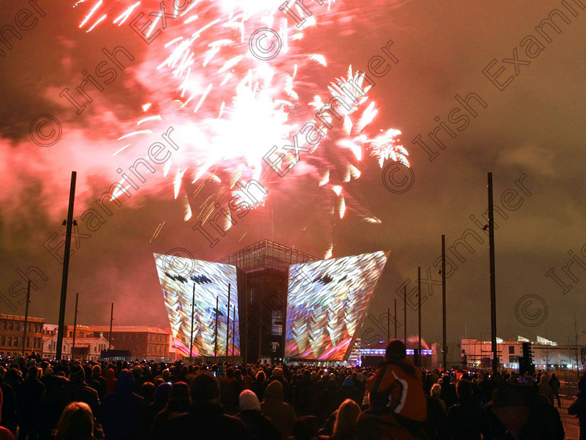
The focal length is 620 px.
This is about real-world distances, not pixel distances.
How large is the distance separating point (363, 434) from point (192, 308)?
194 feet

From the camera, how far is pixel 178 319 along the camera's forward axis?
6586 cm

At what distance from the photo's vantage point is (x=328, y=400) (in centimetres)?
1270

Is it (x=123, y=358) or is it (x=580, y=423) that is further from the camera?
(x=123, y=358)

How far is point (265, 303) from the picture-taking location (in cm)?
7232

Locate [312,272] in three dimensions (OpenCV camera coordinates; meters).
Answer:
(1.91, 5.11, 60.83)

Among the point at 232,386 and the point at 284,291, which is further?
the point at 284,291

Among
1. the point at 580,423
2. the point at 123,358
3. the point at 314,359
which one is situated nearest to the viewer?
the point at 580,423

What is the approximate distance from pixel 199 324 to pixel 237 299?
18.4 ft

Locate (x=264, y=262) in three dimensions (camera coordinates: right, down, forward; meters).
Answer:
(-3.19, 4.77, 70.51)

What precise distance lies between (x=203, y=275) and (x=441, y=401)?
57.5 m

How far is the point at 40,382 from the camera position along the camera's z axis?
32.4ft

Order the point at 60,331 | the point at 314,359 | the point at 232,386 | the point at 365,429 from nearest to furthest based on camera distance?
the point at 365,429, the point at 232,386, the point at 60,331, the point at 314,359

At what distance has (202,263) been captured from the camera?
64009mm

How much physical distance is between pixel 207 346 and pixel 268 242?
1310 centimetres

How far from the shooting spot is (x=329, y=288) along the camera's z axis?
197ft

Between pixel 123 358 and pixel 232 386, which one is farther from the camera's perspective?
pixel 123 358

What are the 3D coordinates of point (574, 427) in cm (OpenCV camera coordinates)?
(858, 630, 1895)

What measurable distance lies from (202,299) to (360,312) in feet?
54.6

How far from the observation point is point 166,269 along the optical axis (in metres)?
63.0

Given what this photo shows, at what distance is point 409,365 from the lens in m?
4.98

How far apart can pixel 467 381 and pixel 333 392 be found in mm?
6639

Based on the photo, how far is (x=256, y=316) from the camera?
2855 inches
